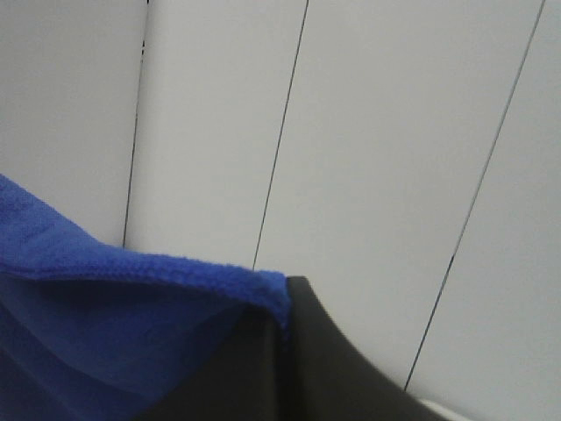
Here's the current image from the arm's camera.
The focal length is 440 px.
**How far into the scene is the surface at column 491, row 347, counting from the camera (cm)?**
about 64.2 cm

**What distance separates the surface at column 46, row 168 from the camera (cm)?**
about 86.7 cm

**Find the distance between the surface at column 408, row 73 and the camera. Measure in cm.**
about 61.4 cm

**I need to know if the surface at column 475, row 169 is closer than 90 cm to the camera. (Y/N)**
Y

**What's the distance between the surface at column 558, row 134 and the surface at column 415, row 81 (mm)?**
about 187 mm

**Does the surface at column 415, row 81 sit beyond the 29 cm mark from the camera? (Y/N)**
Y

